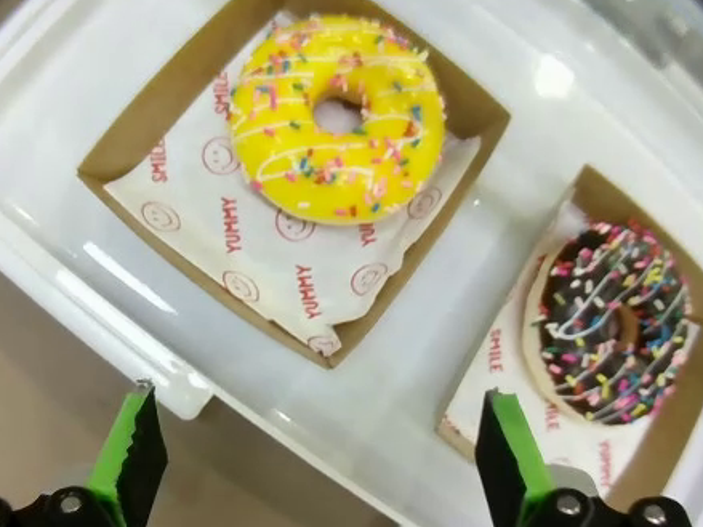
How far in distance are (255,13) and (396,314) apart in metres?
0.152

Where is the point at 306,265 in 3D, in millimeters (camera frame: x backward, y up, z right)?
(-252, -1, -19)

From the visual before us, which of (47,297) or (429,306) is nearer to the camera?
(47,297)

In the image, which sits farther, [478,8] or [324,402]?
[478,8]

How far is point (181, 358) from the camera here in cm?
23.3

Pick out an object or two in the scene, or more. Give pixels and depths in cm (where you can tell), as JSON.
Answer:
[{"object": "dark sprinkled donut", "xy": [612, 319], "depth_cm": 24.0}, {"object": "yellow donut", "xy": [335, 120]}]

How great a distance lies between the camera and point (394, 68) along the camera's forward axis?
23.5cm

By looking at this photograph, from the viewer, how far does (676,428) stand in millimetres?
261

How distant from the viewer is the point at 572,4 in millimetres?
300

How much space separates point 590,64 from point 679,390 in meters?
0.187

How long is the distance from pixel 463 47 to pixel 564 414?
0.632ft

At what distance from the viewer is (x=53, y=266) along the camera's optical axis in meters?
0.212

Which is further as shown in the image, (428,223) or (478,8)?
(478,8)

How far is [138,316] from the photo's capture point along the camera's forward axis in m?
0.232

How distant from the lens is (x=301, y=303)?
0.816 ft

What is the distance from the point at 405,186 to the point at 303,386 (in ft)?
0.308

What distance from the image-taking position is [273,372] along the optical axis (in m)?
0.241

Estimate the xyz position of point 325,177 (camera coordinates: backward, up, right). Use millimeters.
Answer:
(-224, 33, -10)
